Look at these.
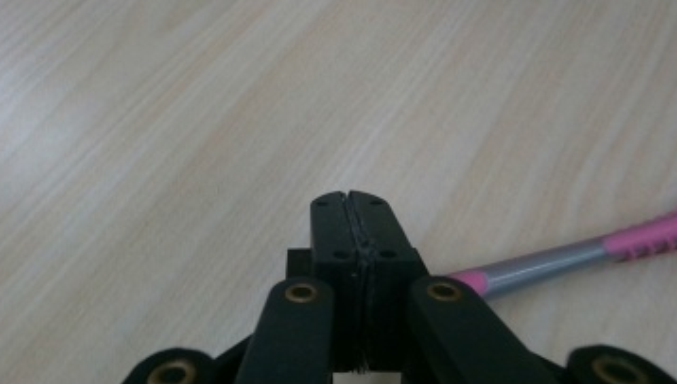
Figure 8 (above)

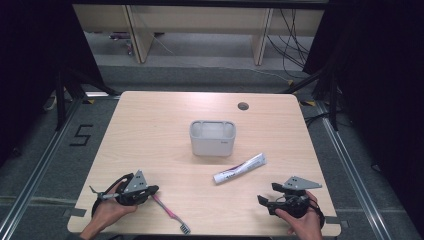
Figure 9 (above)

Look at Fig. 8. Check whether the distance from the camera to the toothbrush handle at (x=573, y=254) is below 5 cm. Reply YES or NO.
NO
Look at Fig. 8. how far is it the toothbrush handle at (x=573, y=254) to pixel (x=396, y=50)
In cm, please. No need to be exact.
9 cm
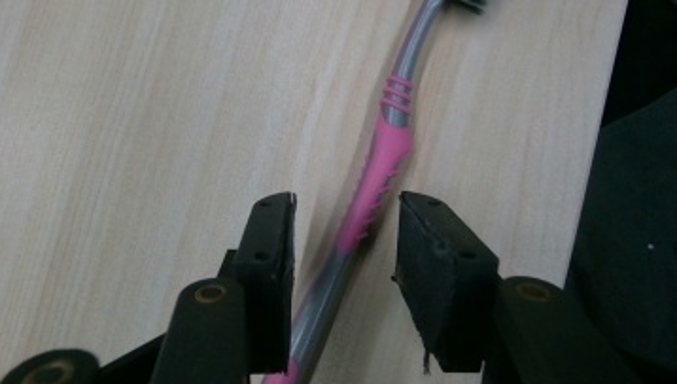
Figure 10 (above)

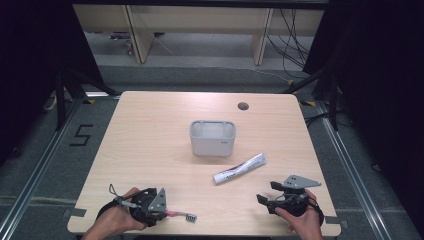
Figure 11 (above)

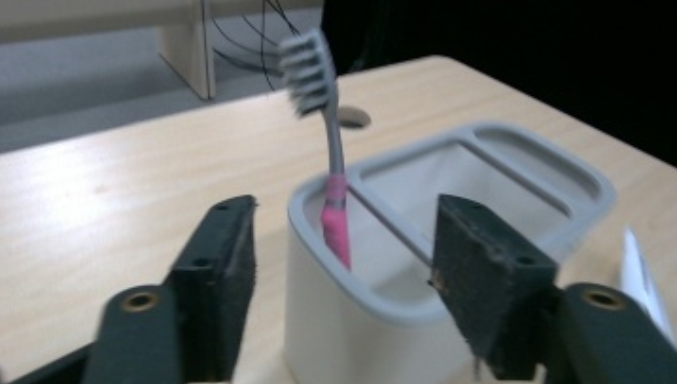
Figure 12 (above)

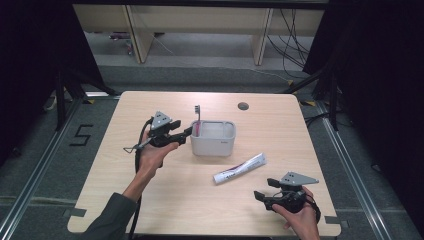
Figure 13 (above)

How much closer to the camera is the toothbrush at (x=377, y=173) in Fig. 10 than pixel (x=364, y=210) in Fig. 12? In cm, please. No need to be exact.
6 cm
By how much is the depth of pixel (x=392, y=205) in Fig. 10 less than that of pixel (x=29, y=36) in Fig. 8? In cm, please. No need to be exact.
5 cm
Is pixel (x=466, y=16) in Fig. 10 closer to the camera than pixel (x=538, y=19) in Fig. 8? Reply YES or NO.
YES
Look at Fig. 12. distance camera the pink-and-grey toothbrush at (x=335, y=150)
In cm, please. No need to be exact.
17 cm
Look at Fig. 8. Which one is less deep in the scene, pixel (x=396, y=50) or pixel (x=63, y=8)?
pixel (x=396, y=50)
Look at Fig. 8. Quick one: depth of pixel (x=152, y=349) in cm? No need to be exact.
11 cm
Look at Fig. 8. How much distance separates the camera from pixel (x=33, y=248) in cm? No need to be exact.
13 cm
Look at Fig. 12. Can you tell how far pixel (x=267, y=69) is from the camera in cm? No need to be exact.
200 cm
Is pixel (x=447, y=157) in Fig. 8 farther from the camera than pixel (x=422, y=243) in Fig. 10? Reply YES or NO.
YES
